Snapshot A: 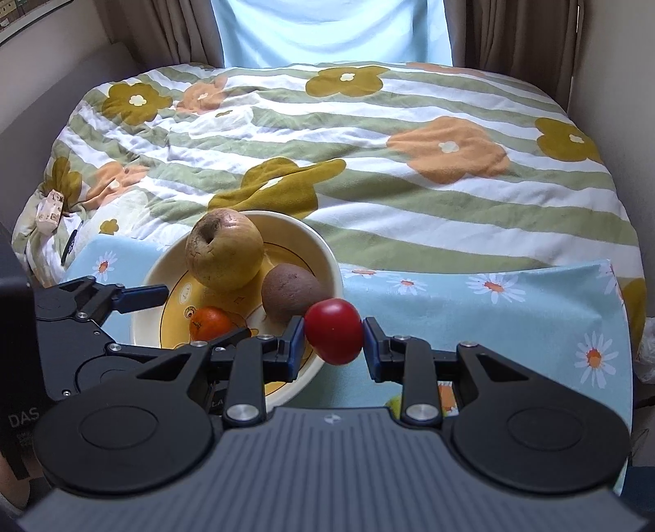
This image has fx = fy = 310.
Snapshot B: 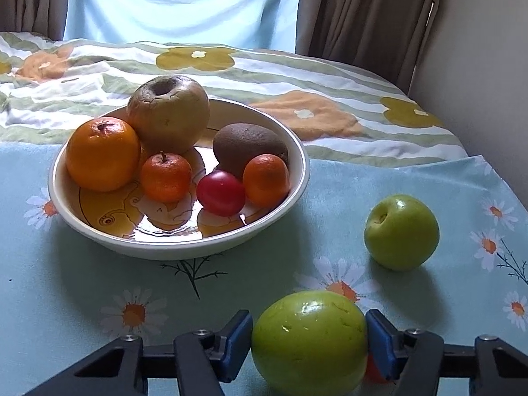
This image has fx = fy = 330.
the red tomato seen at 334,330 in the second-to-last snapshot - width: 0.025 m.
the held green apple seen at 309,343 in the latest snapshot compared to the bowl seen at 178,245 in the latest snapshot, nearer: The held green apple.
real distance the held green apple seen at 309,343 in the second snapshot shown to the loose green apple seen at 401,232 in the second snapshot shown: 0.121 m.
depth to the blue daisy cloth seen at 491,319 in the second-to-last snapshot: 0.229 m.
